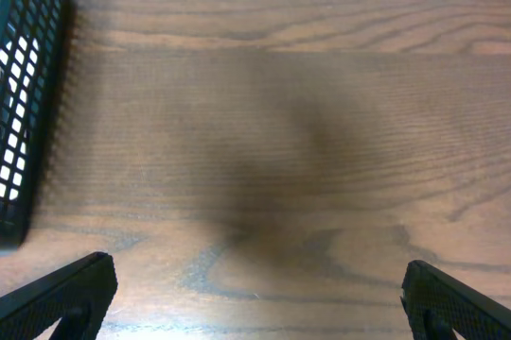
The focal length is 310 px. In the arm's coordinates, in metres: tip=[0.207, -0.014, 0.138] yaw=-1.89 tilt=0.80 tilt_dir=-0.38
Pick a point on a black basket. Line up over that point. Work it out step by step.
Black basket: pixel (20, 25)
Going straight down, the gripper lands at: (244, 285)
Error right in the image ≈ -0.174 m
Error up in the image ≈ 0.178 m
Image right, in the arm's axes = (cos(yaw), sin(yaw)) = (cos(-1.89), sin(-1.89)) = (-0.314, -0.949)
Image up, in the arm's axes = (-sin(yaw), cos(yaw)) = (0.949, -0.314)
Move = error right × image right + error up × image up = -0.174 × (-0.314, -0.949) + 0.178 × (0.949, -0.314) = (0.224, 0.109) m
Target = tip + move = (0.207, -0.014) + (0.224, 0.109) = (0.431, 0.095) m
Length of the move = √(0.224² + 0.109²) = 0.249 m
Lined up already (within 0.02 m)? 0.249 ≥ 0.02, so no
